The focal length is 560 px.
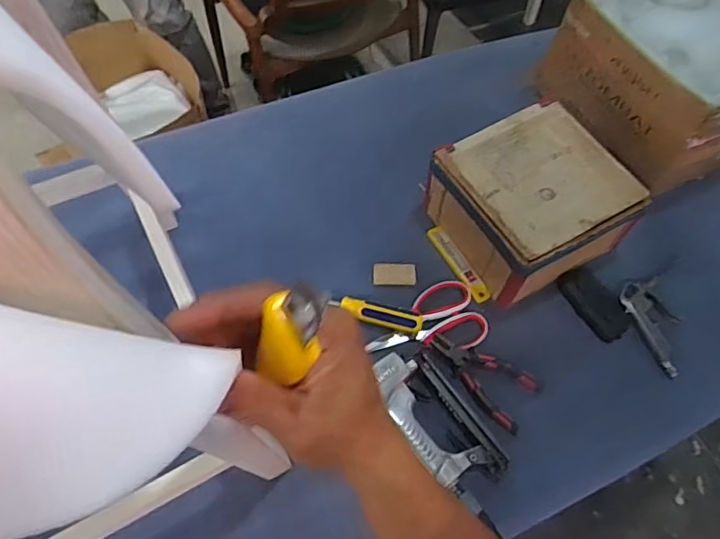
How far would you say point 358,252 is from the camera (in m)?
0.820

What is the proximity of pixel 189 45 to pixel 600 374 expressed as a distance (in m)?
1.428

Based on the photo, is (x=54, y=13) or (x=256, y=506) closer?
(x=256, y=506)

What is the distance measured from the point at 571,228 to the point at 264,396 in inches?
22.45

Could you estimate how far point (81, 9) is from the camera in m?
1.525

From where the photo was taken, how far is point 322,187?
2.911 ft

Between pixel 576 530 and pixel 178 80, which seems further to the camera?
pixel 178 80

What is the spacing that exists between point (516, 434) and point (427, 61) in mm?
774

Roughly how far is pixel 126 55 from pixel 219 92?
0.333m

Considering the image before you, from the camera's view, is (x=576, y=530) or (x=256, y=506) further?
(x=576, y=530)

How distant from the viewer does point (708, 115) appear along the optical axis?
2.477 feet

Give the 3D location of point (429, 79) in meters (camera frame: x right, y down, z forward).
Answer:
(0.137, -0.376, 1.101)

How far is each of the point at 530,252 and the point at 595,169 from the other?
0.180m

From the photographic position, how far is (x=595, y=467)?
2.378 ft

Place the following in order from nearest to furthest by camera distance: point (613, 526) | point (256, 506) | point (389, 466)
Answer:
point (389, 466), point (256, 506), point (613, 526)

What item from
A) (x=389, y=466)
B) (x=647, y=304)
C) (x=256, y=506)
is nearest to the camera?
(x=389, y=466)

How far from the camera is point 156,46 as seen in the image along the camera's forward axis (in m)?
1.518

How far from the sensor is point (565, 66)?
91.7 centimetres

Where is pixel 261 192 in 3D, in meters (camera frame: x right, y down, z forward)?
(-0.154, -0.121, 0.866)

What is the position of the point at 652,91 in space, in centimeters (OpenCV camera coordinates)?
(42.1, -25.7, 80.0)

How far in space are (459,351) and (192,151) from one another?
21.13 inches

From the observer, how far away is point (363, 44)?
171.3 centimetres

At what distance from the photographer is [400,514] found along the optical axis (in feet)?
1.040
